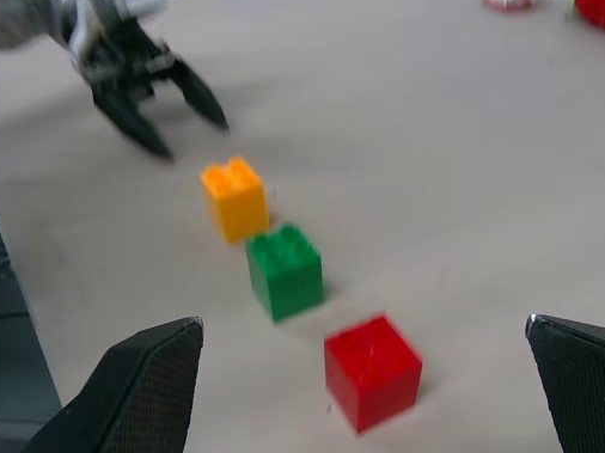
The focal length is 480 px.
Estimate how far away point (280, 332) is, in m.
0.247
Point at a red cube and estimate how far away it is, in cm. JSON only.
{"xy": [373, 369], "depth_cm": 18.7}
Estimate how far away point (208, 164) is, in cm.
36.7
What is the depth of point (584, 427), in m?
0.080
